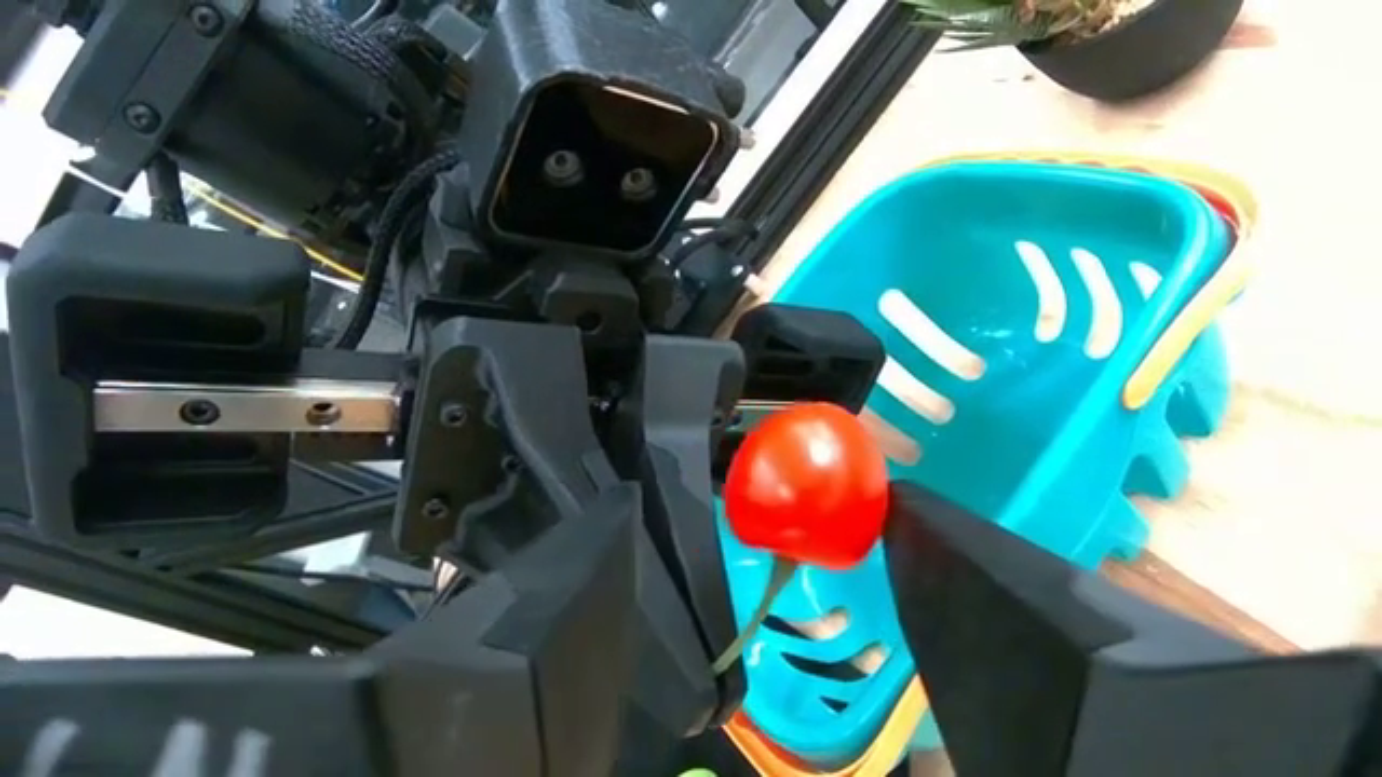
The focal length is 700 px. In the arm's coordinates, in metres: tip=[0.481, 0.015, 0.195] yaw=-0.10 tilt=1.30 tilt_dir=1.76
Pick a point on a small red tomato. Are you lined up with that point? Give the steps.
Small red tomato: pixel (808, 467)
Where the gripper would land, going straight down: (773, 509)
Gap right in the image ≈ 0.011 m
Gap up in the image ≈ -0.002 m
Image right, in the arm's axes = (cos(yaw), sin(yaw)) = (cos(-0.10), sin(-0.10)) = (0.995, -0.100)
Image up, in the arm's axes = (-sin(yaw), cos(yaw)) = (0.100, 0.995)
Move = gap right · image right + gap up · image up = 0.011 · (0.995, -0.100) + (-0.002) · (0.100, 0.995) = (0.011, -0.003) m
New position = tip + move = (0.481, 0.015) + (0.011, -0.003) = (0.492, 0.012) m
Distance to move = √(0.011² + (-0.003)²) = 0.011 m
Lined up (within 0.02 m)? 0.011 < 0.02, so yes
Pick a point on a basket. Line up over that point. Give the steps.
Basket: pixel (1039, 279)
Where the gripper would land, going straight down: (773, 509)
Gap right in the image ≈ 0.033 m
Gap up in the image ≈ 0.195 m
Image right, in the arm's axes = (cos(yaw), sin(yaw)) = (cos(-0.10), sin(-0.10)) = (0.995, -0.100)
Image up, in the arm's axes = (-sin(yaw), cos(yaw)) = (0.100, 0.995)
Move = gap right · image right + gap up · image up = 0.033 · (0.995, -0.100) + 0.195 · (0.100, 0.995) = (0.052, 0.191) m
New position = tip + move = (0.481, 0.015) + (0.052, 0.191) = (0.533, 0.206) m
Distance to move = √(0.052² + 0.191²) = 0.198 m
Lined up to begin with (within 0.02 m)? 0.198 ≥ 0.02, so no
